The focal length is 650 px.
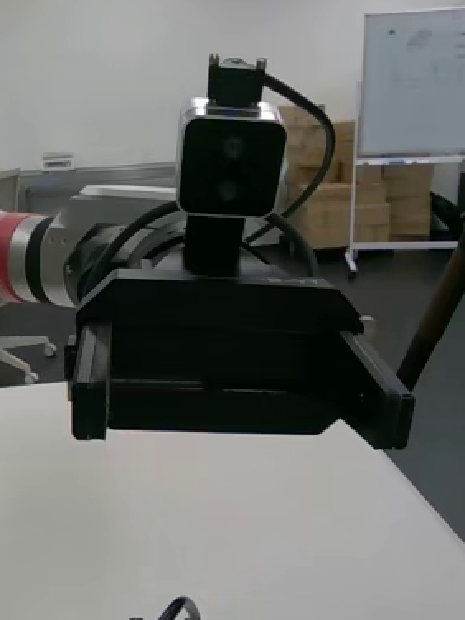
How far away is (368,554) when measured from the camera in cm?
66.6

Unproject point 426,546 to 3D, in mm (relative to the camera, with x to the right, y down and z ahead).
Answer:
(202, 248, 679)

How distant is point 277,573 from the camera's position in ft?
2.097

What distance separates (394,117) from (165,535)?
4.161 meters

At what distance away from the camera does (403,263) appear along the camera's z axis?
511.6 cm

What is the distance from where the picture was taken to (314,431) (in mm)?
274

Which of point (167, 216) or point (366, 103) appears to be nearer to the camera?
point (167, 216)

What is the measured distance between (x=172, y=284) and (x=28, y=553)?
53.1 cm

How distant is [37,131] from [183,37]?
1.239 meters

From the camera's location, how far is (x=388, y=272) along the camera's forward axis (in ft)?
15.954

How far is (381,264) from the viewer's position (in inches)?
200.16

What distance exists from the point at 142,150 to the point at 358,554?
14.750 ft

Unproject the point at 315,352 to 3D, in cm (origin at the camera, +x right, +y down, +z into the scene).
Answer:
(3.4, 1.8, 27.3)

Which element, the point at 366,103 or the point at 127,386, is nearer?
the point at 127,386

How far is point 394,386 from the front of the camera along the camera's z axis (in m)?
0.221

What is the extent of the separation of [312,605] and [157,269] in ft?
1.445

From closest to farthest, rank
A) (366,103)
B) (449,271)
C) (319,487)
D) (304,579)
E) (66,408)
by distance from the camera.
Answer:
1. (304,579)
2. (319,487)
3. (66,408)
4. (449,271)
5. (366,103)

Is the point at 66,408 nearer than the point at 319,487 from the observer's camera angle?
No

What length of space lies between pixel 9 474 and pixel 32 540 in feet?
0.535

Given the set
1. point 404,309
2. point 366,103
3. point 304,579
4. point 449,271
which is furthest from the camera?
point 366,103

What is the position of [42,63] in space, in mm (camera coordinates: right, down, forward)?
(-1328, -1714, 4526)

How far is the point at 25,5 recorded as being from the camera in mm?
4420

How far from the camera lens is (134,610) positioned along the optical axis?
58.5cm
